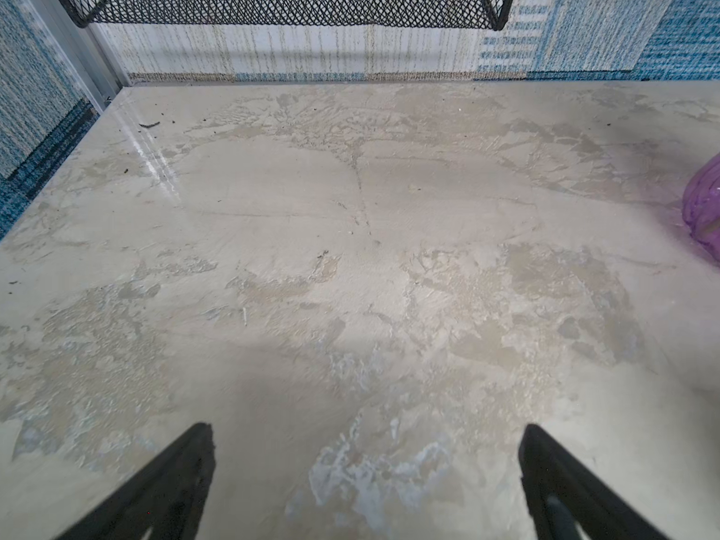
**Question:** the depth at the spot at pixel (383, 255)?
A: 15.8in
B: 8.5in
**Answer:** B

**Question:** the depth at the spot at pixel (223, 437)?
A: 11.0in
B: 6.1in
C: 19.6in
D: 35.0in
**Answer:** B

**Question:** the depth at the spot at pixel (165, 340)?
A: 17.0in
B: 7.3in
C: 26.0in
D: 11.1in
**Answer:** B

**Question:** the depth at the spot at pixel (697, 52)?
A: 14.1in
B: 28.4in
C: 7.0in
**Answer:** A

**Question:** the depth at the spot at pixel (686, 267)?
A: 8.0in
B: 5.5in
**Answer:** A

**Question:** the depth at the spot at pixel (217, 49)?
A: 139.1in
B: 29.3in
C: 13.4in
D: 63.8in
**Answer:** C

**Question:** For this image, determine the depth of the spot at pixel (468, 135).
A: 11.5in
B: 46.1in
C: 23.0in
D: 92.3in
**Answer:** A

